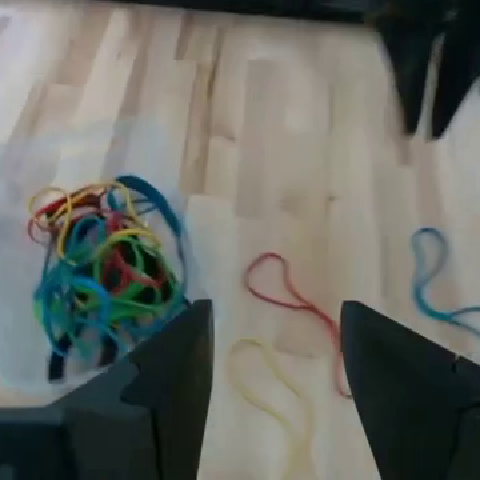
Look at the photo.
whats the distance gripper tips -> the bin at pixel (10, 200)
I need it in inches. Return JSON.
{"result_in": 14.5}
